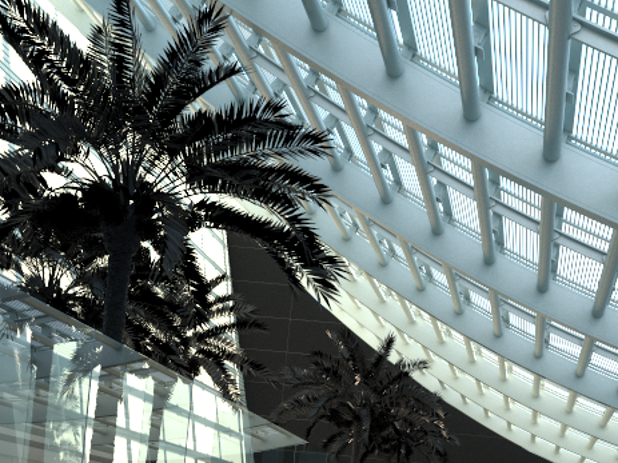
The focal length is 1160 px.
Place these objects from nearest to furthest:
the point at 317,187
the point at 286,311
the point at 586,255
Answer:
the point at 317,187
the point at 586,255
the point at 286,311

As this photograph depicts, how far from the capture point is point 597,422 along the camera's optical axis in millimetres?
29518

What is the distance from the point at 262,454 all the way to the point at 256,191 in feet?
13.7

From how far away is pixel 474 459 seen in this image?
4221cm

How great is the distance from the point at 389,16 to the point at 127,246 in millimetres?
4007

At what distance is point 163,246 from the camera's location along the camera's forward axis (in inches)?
481

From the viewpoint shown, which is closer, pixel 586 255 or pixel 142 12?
pixel 586 255

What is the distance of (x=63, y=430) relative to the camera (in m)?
9.46

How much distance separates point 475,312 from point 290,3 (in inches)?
483

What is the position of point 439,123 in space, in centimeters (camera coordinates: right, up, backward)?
(140, 113, -1304)

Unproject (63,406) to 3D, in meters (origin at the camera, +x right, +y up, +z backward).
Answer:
(-1.94, -1.37, -9.46)

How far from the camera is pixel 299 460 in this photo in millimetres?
18487

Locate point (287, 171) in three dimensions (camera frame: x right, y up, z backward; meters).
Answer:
(-0.23, 0.67, -14.44)

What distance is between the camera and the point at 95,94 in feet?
45.0

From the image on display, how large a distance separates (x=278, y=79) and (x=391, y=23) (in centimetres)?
646

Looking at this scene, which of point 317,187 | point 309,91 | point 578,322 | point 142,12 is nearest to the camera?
point 317,187

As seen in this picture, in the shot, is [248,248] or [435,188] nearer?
[435,188]

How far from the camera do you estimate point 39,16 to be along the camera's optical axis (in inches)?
535

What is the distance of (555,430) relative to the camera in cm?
3556

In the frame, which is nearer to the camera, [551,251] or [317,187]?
[317,187]

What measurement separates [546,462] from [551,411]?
12.7m

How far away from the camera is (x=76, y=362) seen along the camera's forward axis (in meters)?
9.72

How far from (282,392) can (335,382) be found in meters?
13.8
